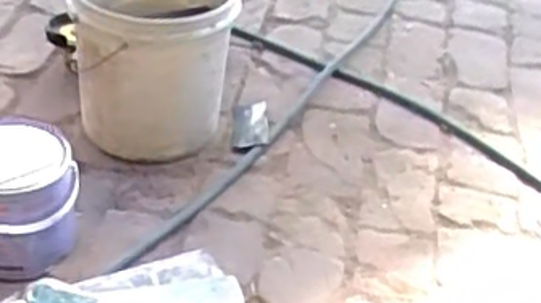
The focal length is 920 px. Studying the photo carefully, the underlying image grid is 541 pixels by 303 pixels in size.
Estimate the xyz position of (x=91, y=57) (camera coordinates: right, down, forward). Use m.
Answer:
(-0.278, -0.146, 1.419)

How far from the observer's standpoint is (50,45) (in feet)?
5.621

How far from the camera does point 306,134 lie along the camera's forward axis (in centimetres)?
157.2

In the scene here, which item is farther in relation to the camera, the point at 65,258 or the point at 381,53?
the point at 381,53

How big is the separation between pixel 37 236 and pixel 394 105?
2.403 feet

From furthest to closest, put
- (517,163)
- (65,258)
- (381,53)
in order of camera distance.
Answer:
(381,53) → (517,163) → (65,258)

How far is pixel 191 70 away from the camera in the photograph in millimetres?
1433

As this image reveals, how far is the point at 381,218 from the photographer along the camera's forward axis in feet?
4.712

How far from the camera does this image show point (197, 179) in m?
1.510

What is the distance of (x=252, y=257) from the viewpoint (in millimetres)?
1339

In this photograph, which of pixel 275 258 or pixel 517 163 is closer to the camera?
pixel 275 258

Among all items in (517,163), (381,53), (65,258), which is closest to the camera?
(65,258)

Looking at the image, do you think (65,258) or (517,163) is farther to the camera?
(517,163)

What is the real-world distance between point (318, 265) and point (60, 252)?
37.1 centimetres

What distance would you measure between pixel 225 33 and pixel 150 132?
21.4 cm

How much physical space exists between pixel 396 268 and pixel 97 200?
47.1 cm

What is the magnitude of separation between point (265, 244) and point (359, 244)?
0.468ft

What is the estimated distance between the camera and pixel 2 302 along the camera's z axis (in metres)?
1.196

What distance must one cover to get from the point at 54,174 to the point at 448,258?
58.1 cm

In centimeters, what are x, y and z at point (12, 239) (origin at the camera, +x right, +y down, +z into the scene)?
(-35.1, 11.9, 122.5)

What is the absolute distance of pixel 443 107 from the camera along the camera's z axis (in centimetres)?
171.1

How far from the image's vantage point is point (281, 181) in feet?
4.929

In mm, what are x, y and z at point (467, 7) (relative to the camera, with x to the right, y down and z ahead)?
(416, -306, 2012)
